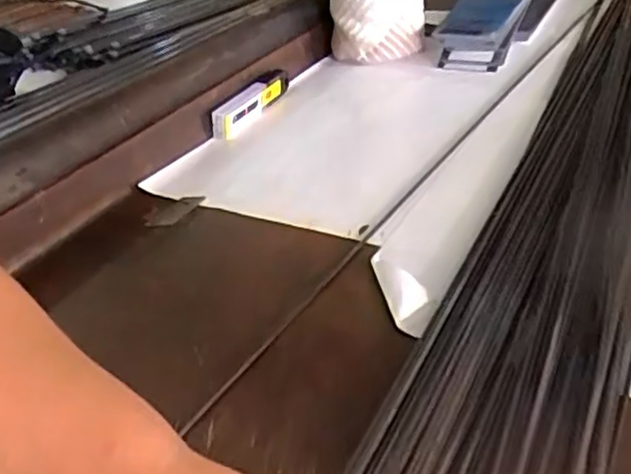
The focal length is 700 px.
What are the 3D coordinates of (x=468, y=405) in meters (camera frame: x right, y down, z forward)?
(0.070, 0.077, 0.348)

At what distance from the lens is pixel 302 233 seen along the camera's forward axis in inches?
18.67

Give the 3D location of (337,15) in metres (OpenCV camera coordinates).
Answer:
(0.024, -0.239, 0.743)

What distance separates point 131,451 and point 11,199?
10.91 inches

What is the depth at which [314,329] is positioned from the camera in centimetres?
39.2

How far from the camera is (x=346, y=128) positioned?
62.7cm

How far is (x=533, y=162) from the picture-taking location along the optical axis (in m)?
0.54

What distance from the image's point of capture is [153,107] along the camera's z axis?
0.54m

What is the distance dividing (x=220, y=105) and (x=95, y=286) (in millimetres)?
231

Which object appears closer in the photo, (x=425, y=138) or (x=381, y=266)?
(x=381, y=266)

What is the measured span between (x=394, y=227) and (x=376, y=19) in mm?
344

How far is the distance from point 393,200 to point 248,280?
0.13m

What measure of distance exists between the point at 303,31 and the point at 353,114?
150mm

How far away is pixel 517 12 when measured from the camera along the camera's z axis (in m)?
0.79

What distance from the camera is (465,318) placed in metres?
0.40

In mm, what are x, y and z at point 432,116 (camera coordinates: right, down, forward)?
(102, -107, 626)

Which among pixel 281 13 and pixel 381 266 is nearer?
pixel 381 266

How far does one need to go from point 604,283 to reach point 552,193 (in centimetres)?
9.6

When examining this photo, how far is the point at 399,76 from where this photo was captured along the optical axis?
0.73m

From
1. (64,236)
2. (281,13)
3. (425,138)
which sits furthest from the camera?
(281,13)

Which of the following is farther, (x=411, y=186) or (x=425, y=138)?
(x=425, y=138)

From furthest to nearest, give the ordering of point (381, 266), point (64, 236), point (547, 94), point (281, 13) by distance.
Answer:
point (281, 13), point (547, 94), point (64, 236), point (381, 266)

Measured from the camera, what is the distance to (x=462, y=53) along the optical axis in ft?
2.38
